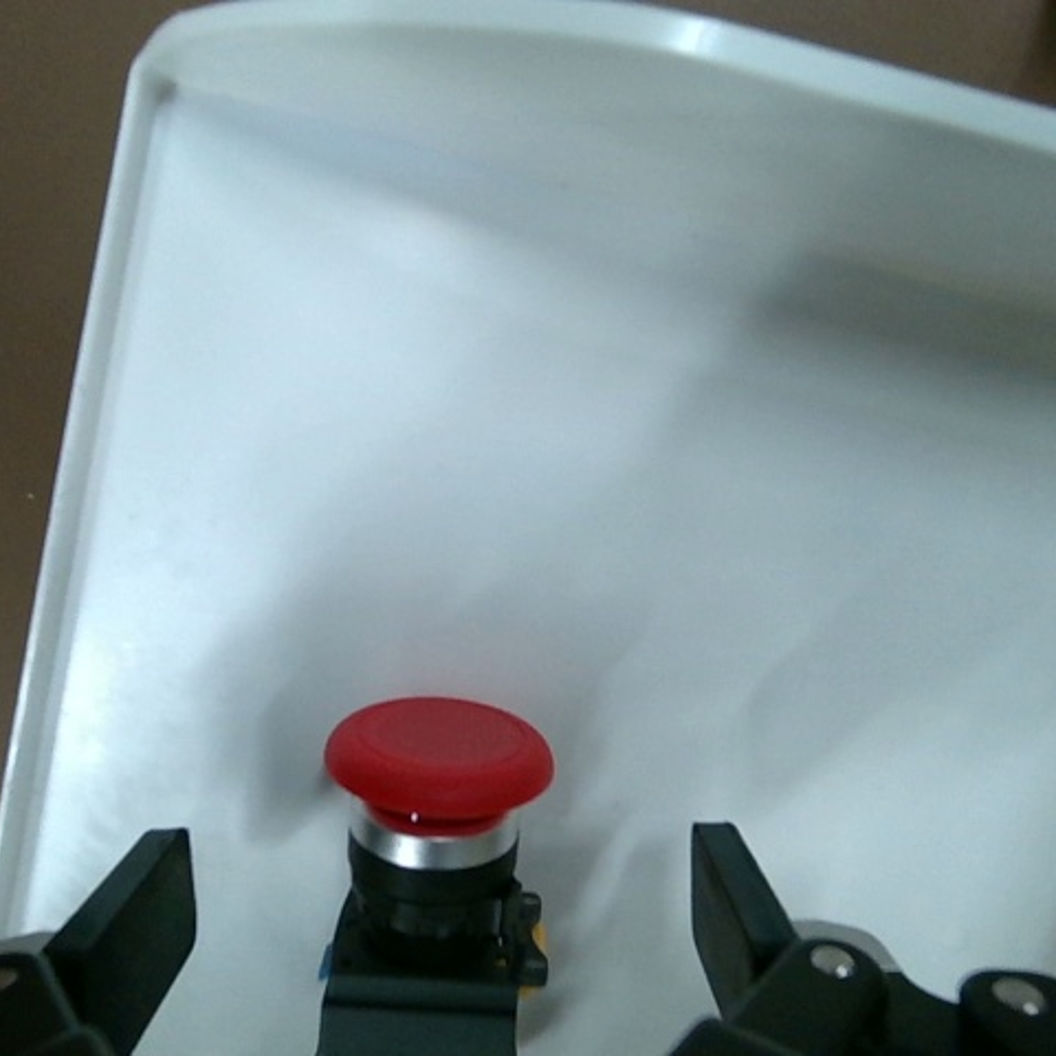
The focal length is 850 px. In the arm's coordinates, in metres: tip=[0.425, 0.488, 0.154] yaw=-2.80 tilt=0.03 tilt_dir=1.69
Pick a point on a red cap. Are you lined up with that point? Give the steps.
Red cap: pixel (445, 764)
Going straight down, the gripper lands at: (445, 810)
Offset right in the image ~ 0.001 m
Offset up in the image ~ 0.008 m
Image right, in the arm's axes = (cos(yaw), sin(yaw)) = (cos(-2.80), sin(-2.80)) = (-0.942, -0.335)
Image up, in the arm's axes = (-sin(yaw), cos(yaw)) = (0.335, -0.942)
Move = offset right * image right + offset up * image up = 0.001 * (-0.942, -0.335) + 0.008 * (0.335, -0.942) = (0.002, -0.008) m
Goal = tip + move = (0.425, 0.488) + (0.002, -0.008) = (0.427, 0.480) m
Length of the move = sqrt(0.002**2 + (-0.008)**2) = 0.008 m
Lined up (within 0.02 m)? 0.008 < 0.02, so yes
